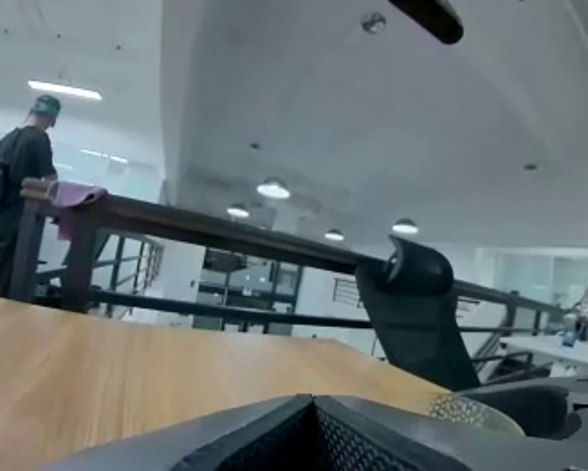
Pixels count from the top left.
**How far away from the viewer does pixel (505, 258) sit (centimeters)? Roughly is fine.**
Somewhere near 444 centimeters.

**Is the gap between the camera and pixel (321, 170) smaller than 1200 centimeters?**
Yes

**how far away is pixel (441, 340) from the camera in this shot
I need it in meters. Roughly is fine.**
Maybe 0.75 meters.

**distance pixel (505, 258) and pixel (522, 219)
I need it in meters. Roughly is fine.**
~0.87 meters

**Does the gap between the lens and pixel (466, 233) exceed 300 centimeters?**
Yes

